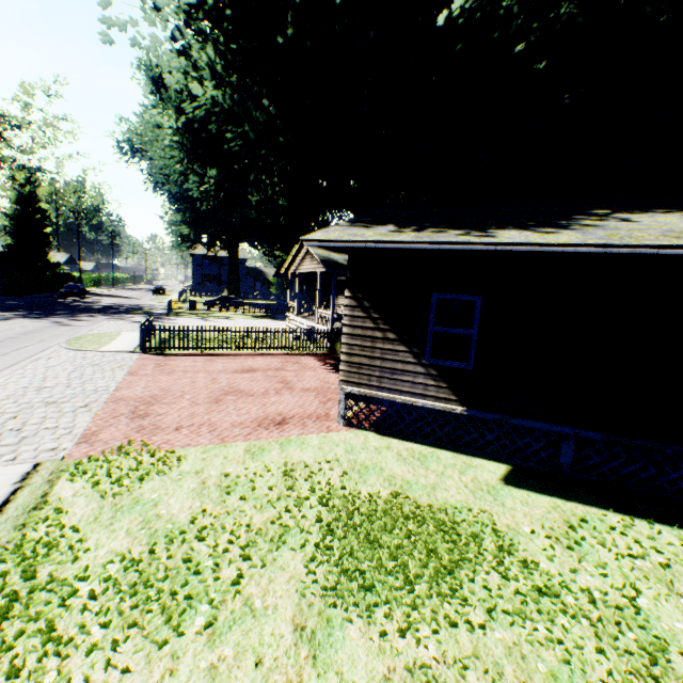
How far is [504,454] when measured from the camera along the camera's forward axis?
24.6ft

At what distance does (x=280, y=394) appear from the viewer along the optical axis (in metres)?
11.0

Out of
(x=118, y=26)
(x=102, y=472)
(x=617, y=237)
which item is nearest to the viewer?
(x=617, y=237)

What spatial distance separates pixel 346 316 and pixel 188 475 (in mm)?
4768

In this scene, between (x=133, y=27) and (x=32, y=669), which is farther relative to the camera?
(x=133, y=27)

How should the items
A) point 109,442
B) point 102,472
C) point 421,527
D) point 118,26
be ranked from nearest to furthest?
point 421,527 < point 102,472 < point 109,442 < point 118,26

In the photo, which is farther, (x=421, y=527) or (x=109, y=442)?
(x=109, y=442)

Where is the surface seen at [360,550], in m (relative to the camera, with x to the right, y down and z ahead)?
(0.26, 2.86, 4.69)

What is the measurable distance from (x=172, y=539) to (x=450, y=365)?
236 inches

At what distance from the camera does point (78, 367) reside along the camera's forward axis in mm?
12117

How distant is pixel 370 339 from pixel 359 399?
1592mm

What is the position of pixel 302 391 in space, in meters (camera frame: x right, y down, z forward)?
(-1.31, 1.67, 11.50)

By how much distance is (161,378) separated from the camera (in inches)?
465

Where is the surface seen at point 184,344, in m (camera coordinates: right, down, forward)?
(-7.35, 0.12, 15.95)

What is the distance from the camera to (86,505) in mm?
5168

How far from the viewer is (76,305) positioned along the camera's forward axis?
1304 inches

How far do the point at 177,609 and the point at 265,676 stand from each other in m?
1.20

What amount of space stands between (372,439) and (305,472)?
222cm

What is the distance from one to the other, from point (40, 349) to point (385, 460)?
15.8 meters

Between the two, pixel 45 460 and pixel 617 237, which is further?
pixel 45 460

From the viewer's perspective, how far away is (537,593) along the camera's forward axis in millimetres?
4180

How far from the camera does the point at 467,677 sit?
3217mm

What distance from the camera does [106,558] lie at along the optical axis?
13.9 ft
